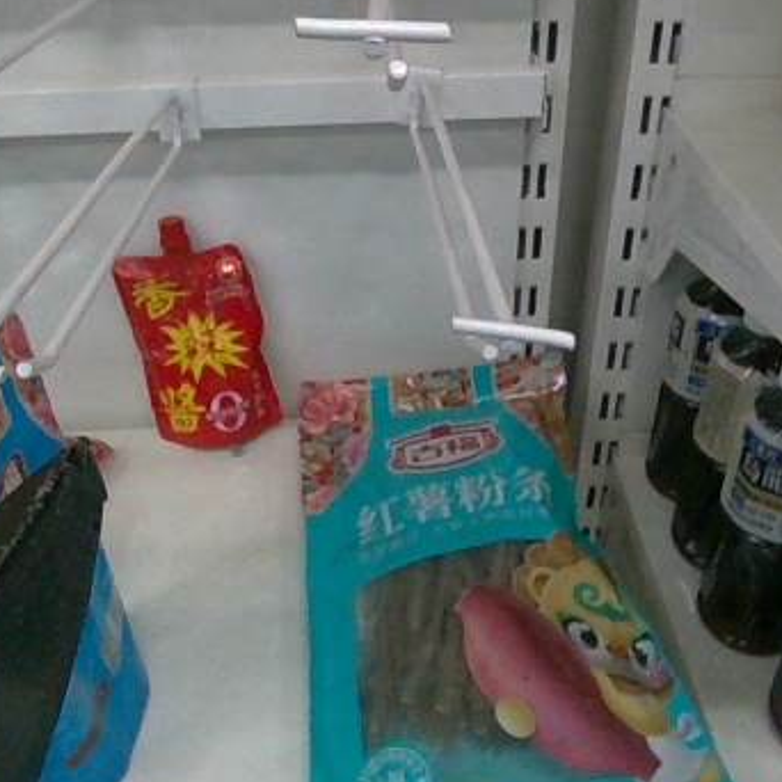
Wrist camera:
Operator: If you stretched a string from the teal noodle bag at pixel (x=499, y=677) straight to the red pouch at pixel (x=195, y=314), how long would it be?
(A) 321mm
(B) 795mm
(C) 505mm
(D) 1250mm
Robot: (A)
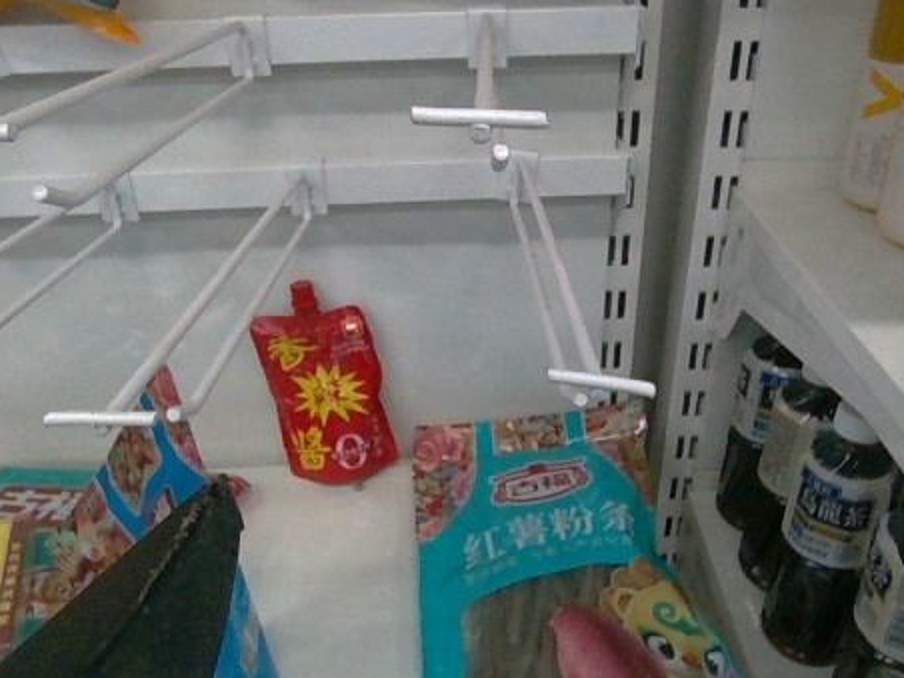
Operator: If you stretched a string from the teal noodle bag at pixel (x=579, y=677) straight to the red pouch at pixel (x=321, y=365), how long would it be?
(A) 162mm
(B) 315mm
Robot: (B)
